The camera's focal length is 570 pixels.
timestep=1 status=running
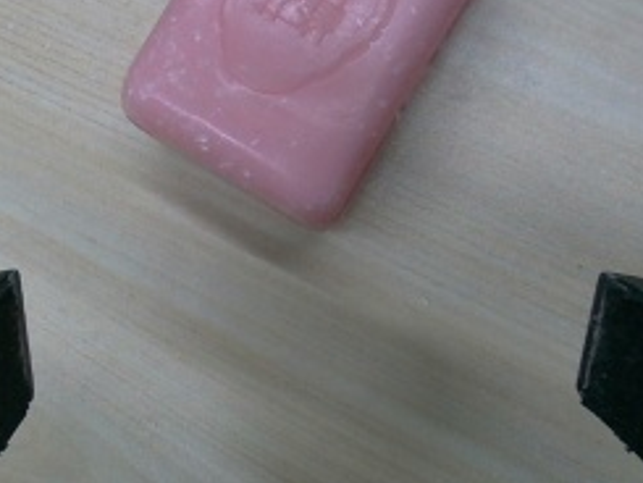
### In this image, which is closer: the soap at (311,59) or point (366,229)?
the soap at (311,59)

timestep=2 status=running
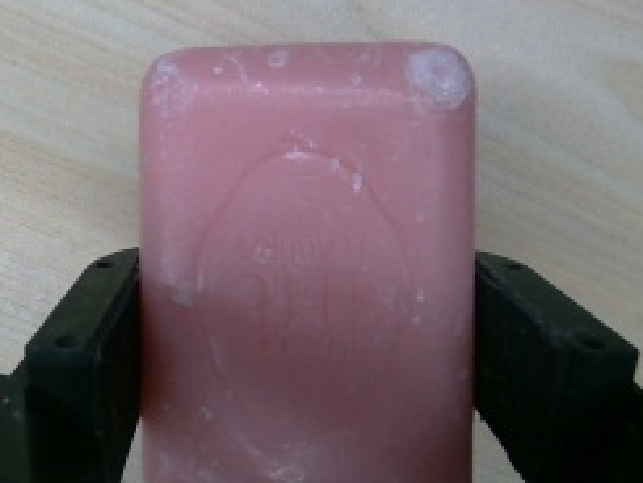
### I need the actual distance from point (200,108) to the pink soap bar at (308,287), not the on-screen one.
roughly 0.030 m

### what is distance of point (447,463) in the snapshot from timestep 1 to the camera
roughly 0.133 m

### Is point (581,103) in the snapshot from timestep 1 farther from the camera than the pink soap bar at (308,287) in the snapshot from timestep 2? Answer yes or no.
yes

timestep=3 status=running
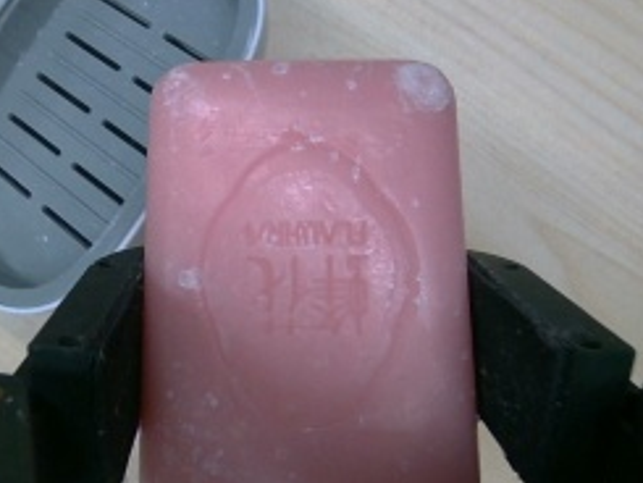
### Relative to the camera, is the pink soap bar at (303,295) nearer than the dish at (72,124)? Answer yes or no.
yes

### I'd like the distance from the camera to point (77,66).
roughly 0.177 m

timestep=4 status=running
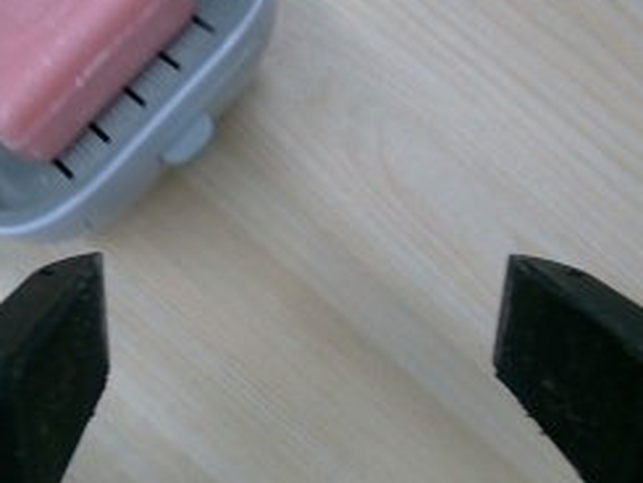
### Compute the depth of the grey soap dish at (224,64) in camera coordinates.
roughly 0.178 m

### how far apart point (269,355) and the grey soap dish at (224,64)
roughly 0.110 m

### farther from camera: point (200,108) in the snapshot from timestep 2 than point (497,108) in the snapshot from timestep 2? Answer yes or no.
no

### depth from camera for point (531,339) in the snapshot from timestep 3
roughly 0.079 m

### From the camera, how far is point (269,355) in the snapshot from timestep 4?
roughly 0.222 m

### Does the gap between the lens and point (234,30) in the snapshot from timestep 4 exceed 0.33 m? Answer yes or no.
no

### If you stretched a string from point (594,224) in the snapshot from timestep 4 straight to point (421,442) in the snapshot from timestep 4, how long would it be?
roughly 0.111 m

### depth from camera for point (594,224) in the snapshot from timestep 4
roughly 0.243 m

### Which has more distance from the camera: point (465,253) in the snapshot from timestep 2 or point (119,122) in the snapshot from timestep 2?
point (119,122) in the snapshot from timestep 2

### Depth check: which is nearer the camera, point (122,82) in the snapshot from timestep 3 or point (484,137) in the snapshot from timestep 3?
point (122,82) in the snapshot from timestep 3

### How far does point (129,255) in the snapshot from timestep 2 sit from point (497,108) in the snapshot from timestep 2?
roughly 0.093 m

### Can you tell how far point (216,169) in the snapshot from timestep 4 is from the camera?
roughly 0.224 m

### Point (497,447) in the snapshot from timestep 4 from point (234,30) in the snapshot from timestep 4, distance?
roughly 0.183 m

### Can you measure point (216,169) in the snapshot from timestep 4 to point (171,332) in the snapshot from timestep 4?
roughly 0.067 m

